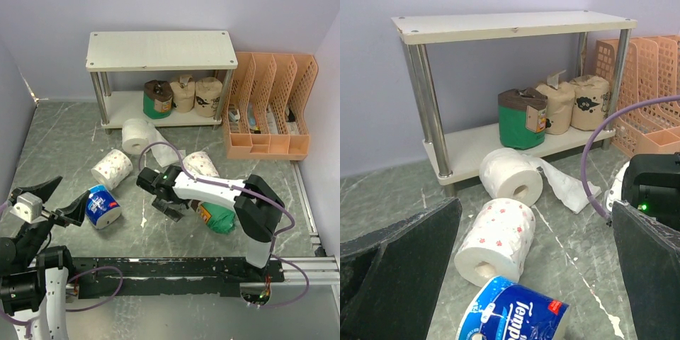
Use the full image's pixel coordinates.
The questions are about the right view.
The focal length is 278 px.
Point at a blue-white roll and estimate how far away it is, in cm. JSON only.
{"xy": [511, 315], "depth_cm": 33.0}
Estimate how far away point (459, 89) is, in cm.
73.0
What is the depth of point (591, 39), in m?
0.825
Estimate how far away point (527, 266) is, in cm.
50.2
